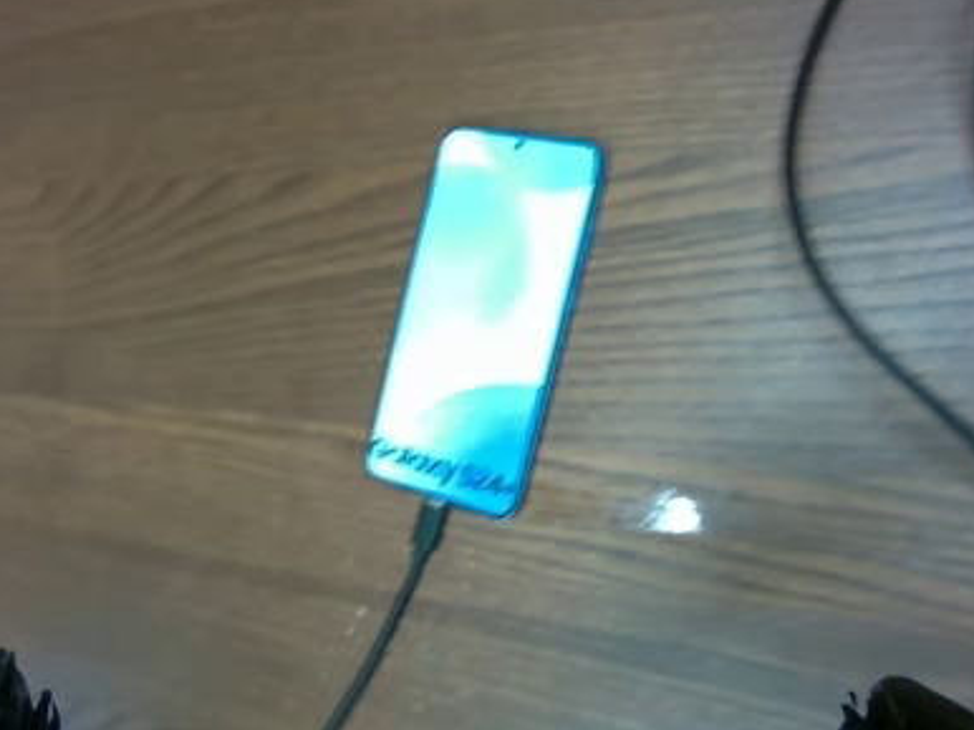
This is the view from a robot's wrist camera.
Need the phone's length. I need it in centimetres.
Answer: 15.6 cm
